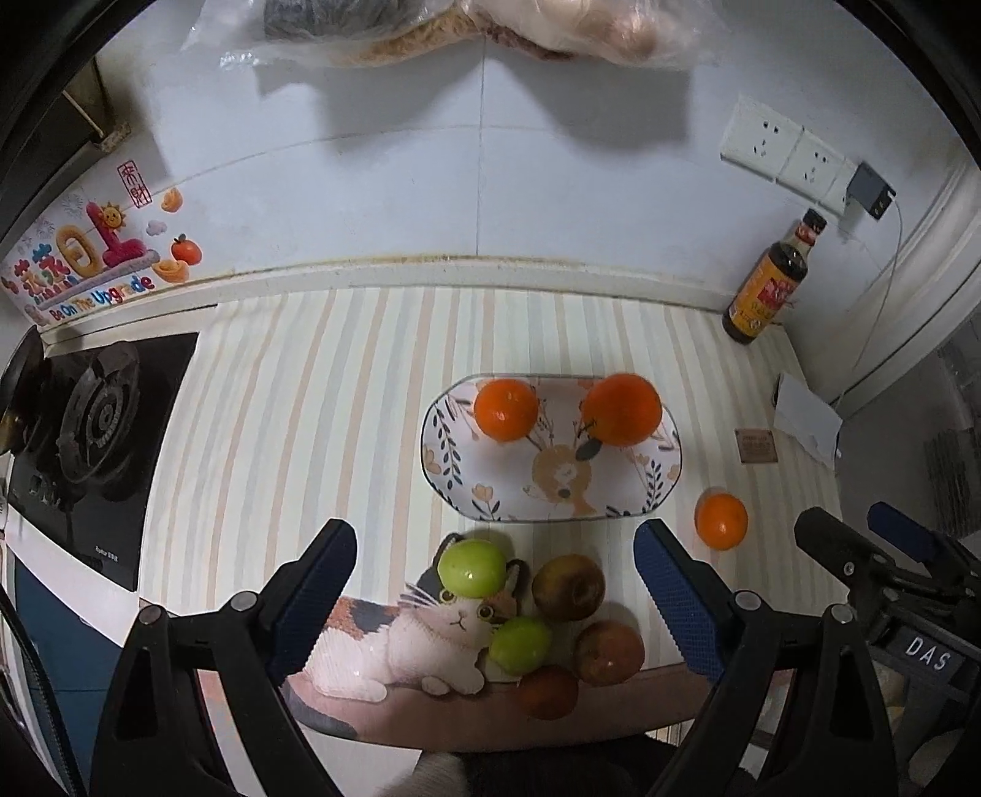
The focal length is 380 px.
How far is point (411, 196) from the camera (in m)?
0.372
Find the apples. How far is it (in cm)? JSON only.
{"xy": [471, 568], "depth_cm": 29.6}
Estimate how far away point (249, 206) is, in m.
0.346
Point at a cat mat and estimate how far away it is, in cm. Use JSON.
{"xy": [393, 650], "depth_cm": 30.1}
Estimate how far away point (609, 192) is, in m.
0.362
